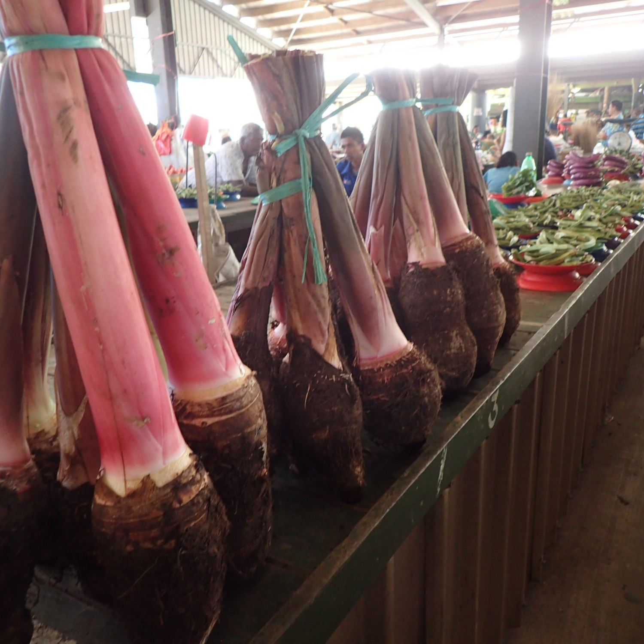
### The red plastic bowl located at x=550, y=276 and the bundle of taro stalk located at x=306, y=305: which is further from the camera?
The red plastic bowl

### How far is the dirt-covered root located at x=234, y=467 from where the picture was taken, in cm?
69.5 cm

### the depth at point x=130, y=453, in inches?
24.4 in

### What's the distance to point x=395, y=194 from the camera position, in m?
1.062 m

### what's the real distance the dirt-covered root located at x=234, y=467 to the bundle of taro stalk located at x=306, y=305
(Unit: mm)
223 mm

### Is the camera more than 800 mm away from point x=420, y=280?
Yes

